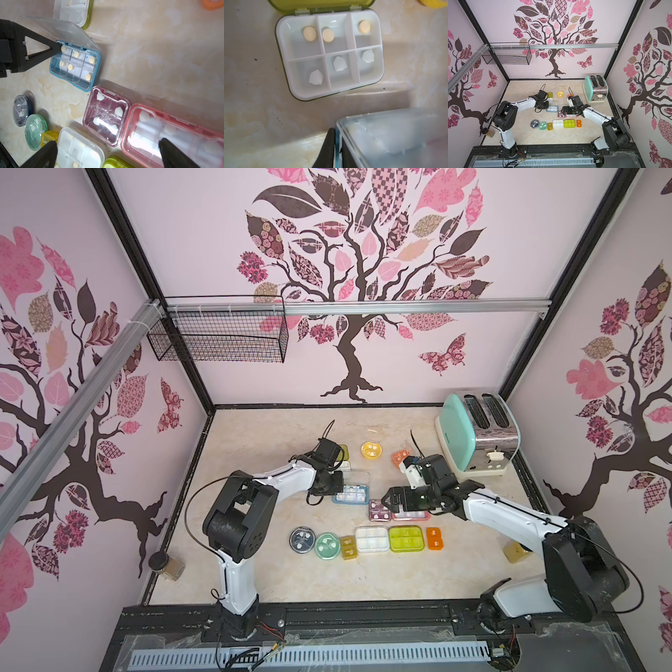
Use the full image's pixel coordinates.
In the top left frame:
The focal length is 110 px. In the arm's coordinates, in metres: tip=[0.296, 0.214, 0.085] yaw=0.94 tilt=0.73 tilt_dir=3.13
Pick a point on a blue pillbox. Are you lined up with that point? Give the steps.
Blue pillbox: at (74, 67)
Spot straight below the gripper: (128, 130)
Gap right in the picture ≈ -0.103 m
Gap up in the picture ≈ 0.095 m
Picture right, in the arm's axes = (cos(yaw), sin(yaw)) = (cos(0.94), sin(0.94)) = (0.590, 0.808)
Picture up, in the arm's axes = (-sin(yaw), cos(yaw)) = (-0.808, 0.590)
Move = gap right * picture right + gap up * picture up = -0.103 * (0.590, 0.808) + 0.095 * (-0.808, 0.590) = (-0.138, -0.027) m
Goal = tip + move = (0.296, 0.214) + (-0.138, -0.027) = (0.158, 0.187) m
Distance to move = sqrt((-0.138)^2 + (-0.027)^2) = 0.141 m
Lined up (within 0.02 m)? 0.141 >= 0.02, so no
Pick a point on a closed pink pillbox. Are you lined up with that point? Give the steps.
Closed pink pillbox: at (190, 142)
Spot straight below the gripper: (128, 130)
Gap right in the picture ≈ 0.071 m
Gap up in the picture ≈ -0.008 m
Picture right, in the arm's axes = (cos(yaw), sin(yaw)) = (cos(0.94), sin(0.94)) = (0.590, 0.808)
Picture up, in the arm's axes = (-sin(yaw), cos(yaw)) = (-0.808, 0.590)
Move = gap right * picture right + gap up * picture up = 0.071 * (0.590, 0.808) + (-0.008) * (-0.808, 0.590) = (0.048, 0.053) m
Goal = tip + move = (0.296, 0.214) + (0.048, 0.053) = (0.344, 0.267) m
Distance to move = sqrt(0.048^2 + 0.053^2) = 0.072 m
Lined up (within 0.02 m)? 0.072 >= 0.02, so no
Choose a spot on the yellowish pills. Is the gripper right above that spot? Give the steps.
Yellowish pills: at (76, 54)
Spot straight below the gripper: (128, 130)
Gap right in the picture ≈ -0.096 m
Gap up in the picture ≈ 0.117 m
Picture right, in the arm's axes = (cos(yaw), sin(yaw)) = (cos(0.94), sin(0.94)) = (0.590, 0.808)
Picture up, in the arm's axes = (-sin(yaw), cos(yaw)) = (-0.808, 0.590)
Move = gap right * picture right + gap up * picture up = -0.096 * (0.590, 0.808) + 0.117 * (-0.808, 0.590) = (-0.151, -0.009) m
Goal = tip + move = (0.296, 0.214) + (-0.151, -0.009) = (0.145, 0.205) m
Distance to move = sqrt((-0.151)^2 + (-0.009)^2) = 0.151 m
Lined up (within 0.02 m)? 0.151 >= 0.02, so no
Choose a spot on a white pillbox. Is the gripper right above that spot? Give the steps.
White pillbox: at (82, 151)
Spot straight below the gripper: (128, 130)
Gap right in the picture ≈ -0.080 m
Gap up in the picture ≈ -0.043 m
Picture right, in the arm's axes = (cos(yaw), sin(yaw)) = (cos(0.94), sin(0.94)) = (0.590, 0.808)
Picture up, in the arm's axes = (-sin(yaw), cos(yaw)) = (-0.808, 0.590)
Move = gap right * picture right + gap up * picture up = -0.080 * (0.590, 0.808) + (-0.043) * (-0.808, 0.590) = (-0.012, -0.090) m
Goal = tip + move = (0.296, 0.214) + (-0.012, -0.090) = (0.284, 0.124) m
Distance to move = sqrt((-0.012)^2 + (-0.090)^2) = 0.091 m
Lined up (within 0.02 m)? 0.091 >= 0.02, so no
